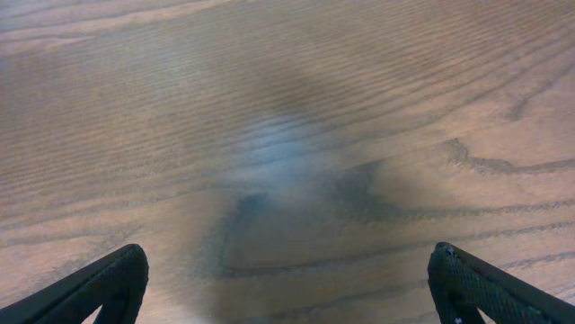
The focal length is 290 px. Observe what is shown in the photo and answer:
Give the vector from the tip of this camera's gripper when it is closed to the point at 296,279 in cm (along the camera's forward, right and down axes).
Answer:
(6.9, 0.7, 3.2)

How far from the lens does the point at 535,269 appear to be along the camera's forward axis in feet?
0.527

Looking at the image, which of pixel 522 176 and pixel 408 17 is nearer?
pixel 522 176

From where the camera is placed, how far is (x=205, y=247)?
17.2cm

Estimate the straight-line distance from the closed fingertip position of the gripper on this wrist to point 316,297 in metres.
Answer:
0.078

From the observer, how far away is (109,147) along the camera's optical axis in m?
0.203

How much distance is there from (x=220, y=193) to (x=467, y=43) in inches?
8.83

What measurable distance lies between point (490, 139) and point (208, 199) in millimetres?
191

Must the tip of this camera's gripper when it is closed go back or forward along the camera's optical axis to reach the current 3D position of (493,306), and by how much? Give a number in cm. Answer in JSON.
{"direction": "back", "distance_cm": 2.8}

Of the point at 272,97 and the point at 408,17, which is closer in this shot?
the point at 272,97

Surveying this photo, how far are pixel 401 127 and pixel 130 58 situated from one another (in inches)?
8.64

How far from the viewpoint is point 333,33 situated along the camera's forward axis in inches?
9.48

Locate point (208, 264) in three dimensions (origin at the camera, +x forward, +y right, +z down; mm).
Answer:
(168, -44, 60)

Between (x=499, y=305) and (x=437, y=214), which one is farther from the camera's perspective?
(x=437, y=214)

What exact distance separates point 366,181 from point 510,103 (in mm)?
123

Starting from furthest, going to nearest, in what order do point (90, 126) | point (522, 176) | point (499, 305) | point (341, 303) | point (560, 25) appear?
1. point (560, 25)
2. point (90, 126)
3. point (522, 176)
4. point (341, 303)
5. point (499, 305)

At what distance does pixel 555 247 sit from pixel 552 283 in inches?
0.84

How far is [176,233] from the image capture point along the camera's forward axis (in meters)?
0.176

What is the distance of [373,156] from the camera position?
19.3cm

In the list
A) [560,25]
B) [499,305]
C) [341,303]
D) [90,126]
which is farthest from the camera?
[560,25]

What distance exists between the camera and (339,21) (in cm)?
24.7

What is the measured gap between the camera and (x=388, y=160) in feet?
0.628

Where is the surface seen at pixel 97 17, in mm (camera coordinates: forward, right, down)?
(260, -169, -129)

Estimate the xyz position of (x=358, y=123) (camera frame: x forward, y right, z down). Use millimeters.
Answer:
(204, 51, -26)

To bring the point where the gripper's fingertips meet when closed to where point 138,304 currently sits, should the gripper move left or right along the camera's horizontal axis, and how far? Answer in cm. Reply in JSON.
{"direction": "left", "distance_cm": 4.6}

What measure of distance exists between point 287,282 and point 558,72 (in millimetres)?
249

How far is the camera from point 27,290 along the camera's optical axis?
0.165 metres
